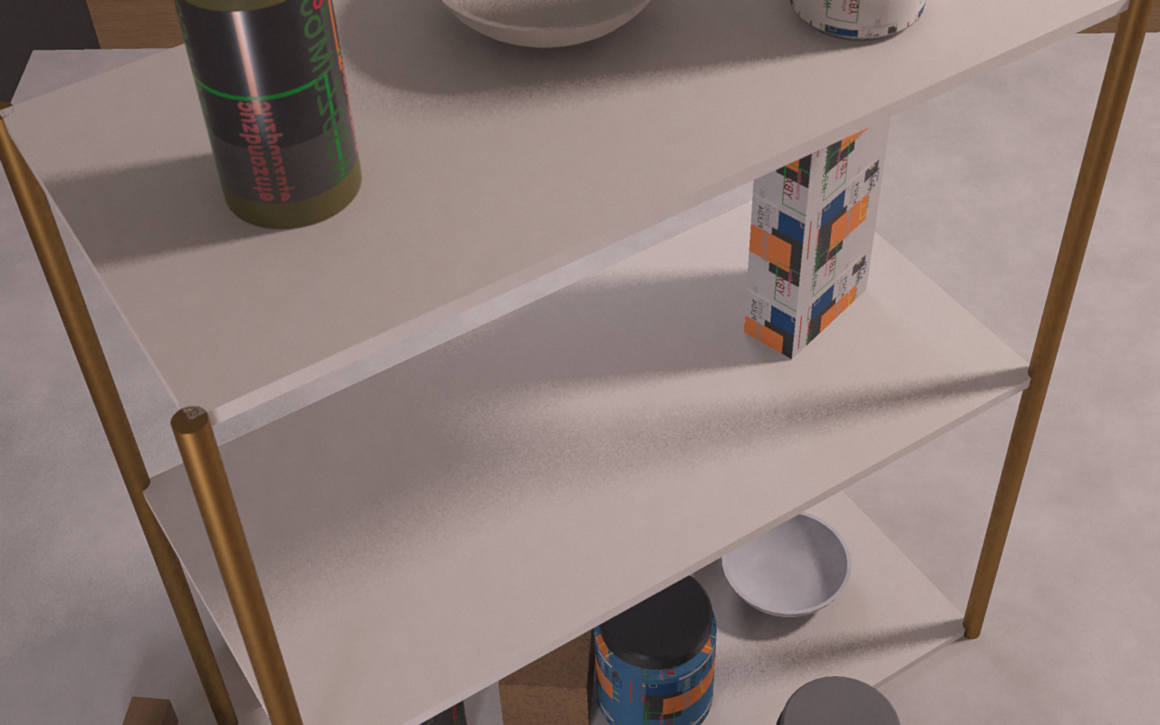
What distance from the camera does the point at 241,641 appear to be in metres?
0.87

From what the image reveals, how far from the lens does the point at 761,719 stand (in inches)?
45.06

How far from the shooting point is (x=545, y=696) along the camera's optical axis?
3.642 feet

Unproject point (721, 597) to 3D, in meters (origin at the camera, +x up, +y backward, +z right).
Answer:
(-0.182, -1.218, 0.110)

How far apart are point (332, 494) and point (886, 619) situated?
47.6 centimetres

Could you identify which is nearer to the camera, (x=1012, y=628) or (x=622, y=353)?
(x=622, y=353)

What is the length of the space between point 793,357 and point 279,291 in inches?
17.15

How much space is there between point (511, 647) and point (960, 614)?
1.548ft

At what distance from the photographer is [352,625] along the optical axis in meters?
0.88

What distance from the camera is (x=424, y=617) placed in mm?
878

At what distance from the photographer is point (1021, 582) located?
1.23m

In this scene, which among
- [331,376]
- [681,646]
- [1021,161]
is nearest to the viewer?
[681,646]

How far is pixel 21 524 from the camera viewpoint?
1300 mm

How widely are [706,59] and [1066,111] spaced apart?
98.4 cm

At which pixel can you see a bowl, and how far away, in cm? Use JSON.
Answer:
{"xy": [790, 567], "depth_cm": 123.1}

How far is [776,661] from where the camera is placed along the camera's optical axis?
117.8 cm

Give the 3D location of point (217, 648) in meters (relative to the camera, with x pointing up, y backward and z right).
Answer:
(-0.220, -1.211, -0.278)

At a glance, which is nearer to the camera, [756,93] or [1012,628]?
[756,93]
